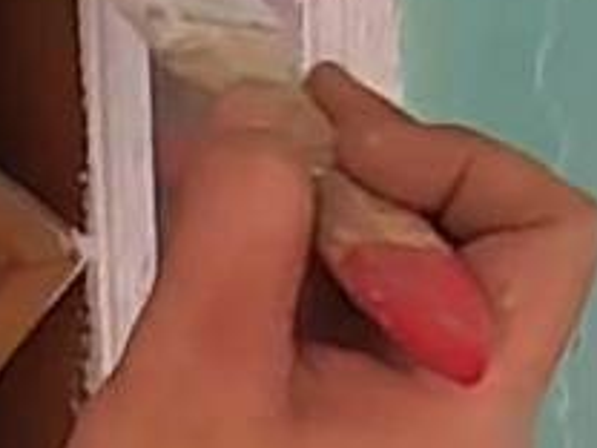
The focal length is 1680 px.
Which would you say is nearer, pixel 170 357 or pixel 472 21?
pixel 170 357

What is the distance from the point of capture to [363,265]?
0.892 ft

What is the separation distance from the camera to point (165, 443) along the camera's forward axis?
10.44 inches

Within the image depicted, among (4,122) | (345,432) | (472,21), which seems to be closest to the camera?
(345,432)

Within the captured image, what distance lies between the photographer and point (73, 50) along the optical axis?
15.94 inches

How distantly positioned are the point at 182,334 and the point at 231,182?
0.03 metres

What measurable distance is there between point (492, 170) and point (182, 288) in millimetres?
56

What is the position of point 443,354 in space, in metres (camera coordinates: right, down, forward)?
(0.022, 0.020, 0.260)

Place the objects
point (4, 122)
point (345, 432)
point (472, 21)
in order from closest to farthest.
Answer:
point (345, 432), point (4, 122), point (472, 21)

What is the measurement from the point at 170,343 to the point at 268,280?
0.062 feet

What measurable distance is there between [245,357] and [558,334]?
5.2cm

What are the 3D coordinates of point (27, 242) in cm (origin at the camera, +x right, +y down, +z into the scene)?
(-6.2, 0.4, 38.5)

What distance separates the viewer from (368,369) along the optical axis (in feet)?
0.91

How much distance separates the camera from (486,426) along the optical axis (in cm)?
27.2

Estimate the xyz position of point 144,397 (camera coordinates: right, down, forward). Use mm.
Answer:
(-25, 28, 268)

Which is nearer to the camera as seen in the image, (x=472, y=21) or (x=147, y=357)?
(x=147, y=357)

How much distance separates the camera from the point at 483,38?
1.531 feet

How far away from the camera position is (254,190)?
0.28m

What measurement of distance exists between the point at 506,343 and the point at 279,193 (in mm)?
44

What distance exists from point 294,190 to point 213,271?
21 millimetres

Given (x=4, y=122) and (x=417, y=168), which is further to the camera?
(x=4, y=122)

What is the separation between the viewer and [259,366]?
26.7 cm

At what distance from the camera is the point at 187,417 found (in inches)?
10.44
